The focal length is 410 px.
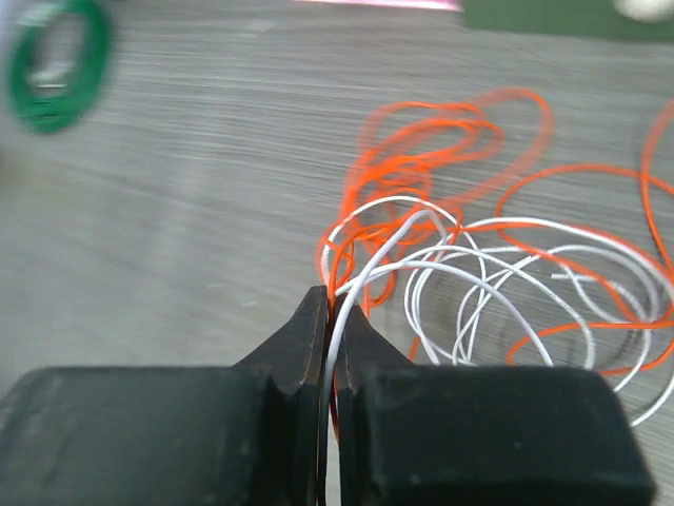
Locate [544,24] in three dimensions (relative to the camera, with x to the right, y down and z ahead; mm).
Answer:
(111, -122, 219)

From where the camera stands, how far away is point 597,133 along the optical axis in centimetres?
20.7

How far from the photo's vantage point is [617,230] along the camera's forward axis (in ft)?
0.644

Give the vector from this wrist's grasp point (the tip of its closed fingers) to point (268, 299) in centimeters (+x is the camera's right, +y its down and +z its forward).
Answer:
(-4.4, 1.3, 12.2)

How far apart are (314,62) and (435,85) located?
0.093 meters

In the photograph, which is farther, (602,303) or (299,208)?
(299,208)

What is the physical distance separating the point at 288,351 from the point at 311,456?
28 mm

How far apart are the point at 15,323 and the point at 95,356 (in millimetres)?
120

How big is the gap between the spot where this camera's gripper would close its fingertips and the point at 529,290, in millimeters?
114

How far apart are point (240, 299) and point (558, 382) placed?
26.2 centimetres

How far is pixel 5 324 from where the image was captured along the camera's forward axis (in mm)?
388

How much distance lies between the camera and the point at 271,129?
0.970ft

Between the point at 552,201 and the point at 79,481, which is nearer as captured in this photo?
the point at 79,481

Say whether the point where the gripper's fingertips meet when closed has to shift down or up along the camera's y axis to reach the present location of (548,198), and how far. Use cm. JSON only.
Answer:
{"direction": "up", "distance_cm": 4.6}

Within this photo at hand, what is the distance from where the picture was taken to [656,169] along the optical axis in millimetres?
194

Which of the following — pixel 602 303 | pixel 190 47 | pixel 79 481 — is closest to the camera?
pixel 79 481

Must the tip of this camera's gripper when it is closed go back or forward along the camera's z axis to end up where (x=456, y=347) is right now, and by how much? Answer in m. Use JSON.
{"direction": "forward", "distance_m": 0.052}

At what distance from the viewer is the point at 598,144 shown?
0.206m

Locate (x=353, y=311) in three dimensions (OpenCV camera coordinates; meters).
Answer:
(0.004, 0.016, 0.115)

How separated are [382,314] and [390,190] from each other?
0.242 feet

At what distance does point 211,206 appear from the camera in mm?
306

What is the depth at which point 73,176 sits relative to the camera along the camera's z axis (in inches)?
15.16

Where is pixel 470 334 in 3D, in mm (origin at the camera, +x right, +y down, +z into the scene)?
(67, 42, 211)

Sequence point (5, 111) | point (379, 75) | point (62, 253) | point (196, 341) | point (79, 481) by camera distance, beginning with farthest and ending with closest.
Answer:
point (5, 111), point (62, 253), point (196, 341), point (379, 75), point (79, 481)

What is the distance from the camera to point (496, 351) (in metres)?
0.209

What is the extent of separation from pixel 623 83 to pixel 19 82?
534mm

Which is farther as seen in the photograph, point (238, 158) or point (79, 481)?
point (238, 158)
